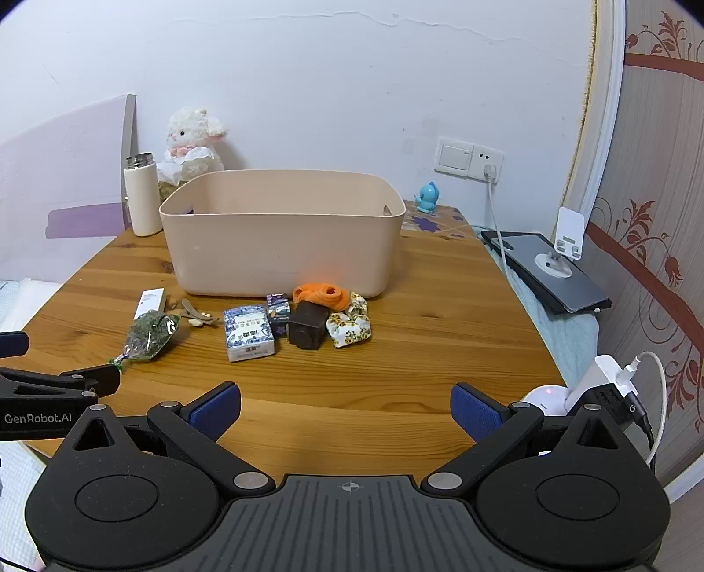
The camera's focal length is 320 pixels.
[request] I'm wondering how far the dark brown box near <307, 330> is from the small purple packet near <278, 312>. Use inches. Digits only.
[reply] 1.7
[request] I'm wondering how far the spot at <194, 320> is from the spot at <427, 130>. Use inches. Digits only.
[reply] 25.4
[request] I'm wondering how far the spot at <248, 252> is from the spot at <227, 193>. Use inches. Digits only.
[reply] 8.1
[request] I'm wondering how far the spot at <67, 295> is from the spot at <510, 50>. Use inches. Digits only.
[reply] 39.8
[request] Given 24 inches, is the spot at <67, 295> nearer the camera than that? Return a boolean.
[reply] true
[request] I'd like the distance from the camera to the dark brown box near <307, 330>. Use inches. Digits only.
[reply] 12.7
[request] Estimate how far from the lens the spot at <227, 193> is. Use inches. Digits only.
[reply] 19.0
[request] From where this photo was taken, how far away is the spot at <194, 320>? Use inches. Digits only.
[reply] 13.5
